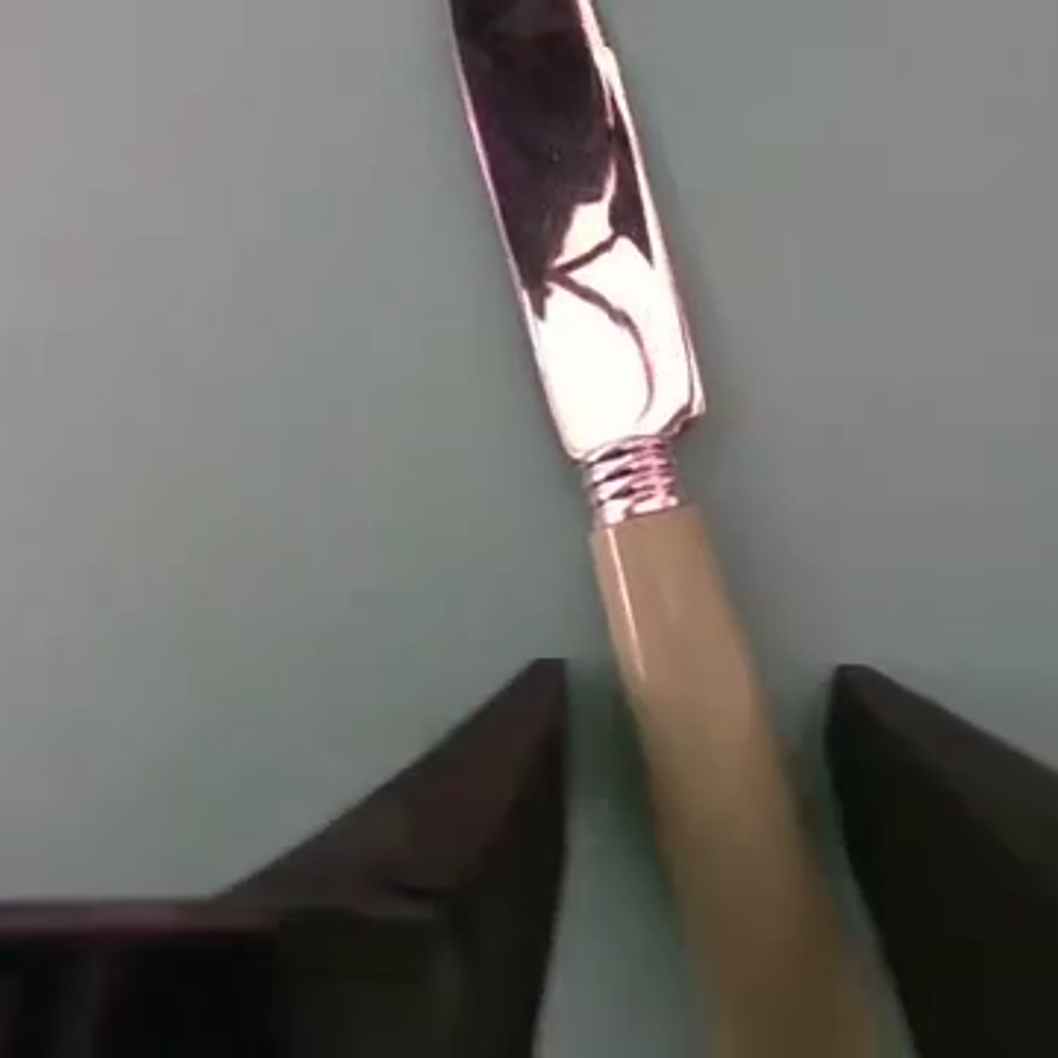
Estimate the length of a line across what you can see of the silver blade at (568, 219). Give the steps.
True size ≈ 1.7 cm
Edges: (505, 237), (649, 198)
Apparent size = sqrt((649 - 505)^2 + (237 - 198)^2) = 149 px
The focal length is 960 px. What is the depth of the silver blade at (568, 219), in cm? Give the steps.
Depth = focal length * true size / apparent size = 960 * 1.7 / 149 = 11.0 cm
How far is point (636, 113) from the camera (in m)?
0.109
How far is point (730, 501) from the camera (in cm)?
10.6
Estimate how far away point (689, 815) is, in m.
0.100
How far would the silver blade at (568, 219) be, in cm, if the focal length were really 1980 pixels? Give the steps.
Depth = focal length * true size / apparent size = 1980 * 1.7 / 149 = 22.6 cm
